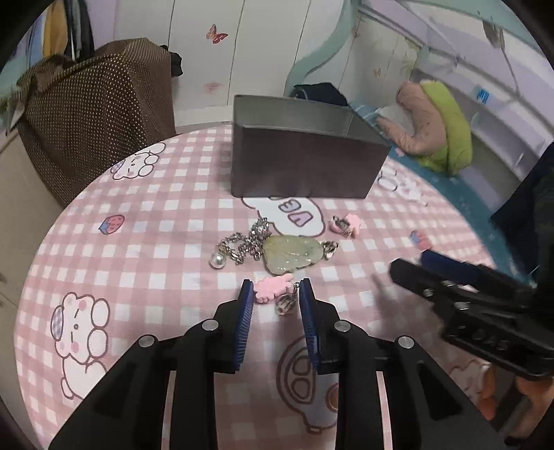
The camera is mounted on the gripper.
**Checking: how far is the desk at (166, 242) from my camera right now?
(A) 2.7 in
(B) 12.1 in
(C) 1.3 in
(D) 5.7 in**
(D)

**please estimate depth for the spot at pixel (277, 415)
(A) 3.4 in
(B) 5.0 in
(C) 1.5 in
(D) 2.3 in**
(A)

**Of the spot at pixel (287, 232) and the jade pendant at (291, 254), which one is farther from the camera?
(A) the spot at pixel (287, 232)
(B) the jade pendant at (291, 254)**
(A)

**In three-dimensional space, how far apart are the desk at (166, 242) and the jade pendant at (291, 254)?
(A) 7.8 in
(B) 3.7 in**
(B)

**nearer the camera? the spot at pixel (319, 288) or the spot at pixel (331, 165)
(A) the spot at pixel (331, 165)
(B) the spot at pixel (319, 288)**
(B)

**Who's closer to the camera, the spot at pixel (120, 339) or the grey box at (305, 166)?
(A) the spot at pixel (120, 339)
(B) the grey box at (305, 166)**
(A)

